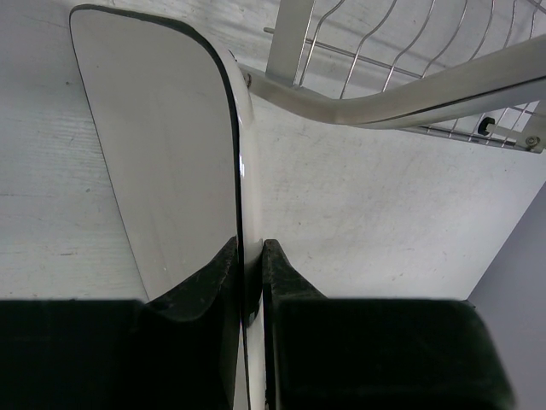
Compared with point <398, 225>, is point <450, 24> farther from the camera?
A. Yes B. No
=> B.
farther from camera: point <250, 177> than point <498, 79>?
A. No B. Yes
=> B.
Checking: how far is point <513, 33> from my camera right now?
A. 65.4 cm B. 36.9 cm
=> B.
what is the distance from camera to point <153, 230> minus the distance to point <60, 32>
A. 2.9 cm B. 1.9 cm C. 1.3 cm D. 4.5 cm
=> D.
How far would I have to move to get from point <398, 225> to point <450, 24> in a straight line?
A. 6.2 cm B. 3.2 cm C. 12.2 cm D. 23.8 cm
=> D.
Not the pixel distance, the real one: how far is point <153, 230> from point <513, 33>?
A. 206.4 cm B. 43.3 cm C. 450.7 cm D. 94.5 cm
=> B.
